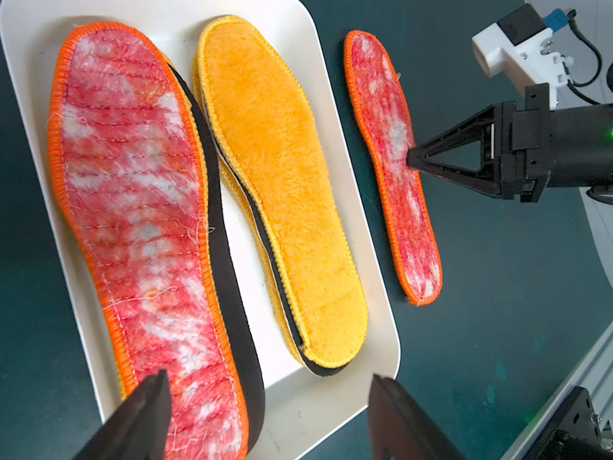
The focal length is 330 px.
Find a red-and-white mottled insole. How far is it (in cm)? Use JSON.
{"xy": [380, 105], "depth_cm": 29.8}
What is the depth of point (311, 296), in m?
0.219
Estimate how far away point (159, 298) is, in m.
0.167
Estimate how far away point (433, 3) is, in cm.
36.7
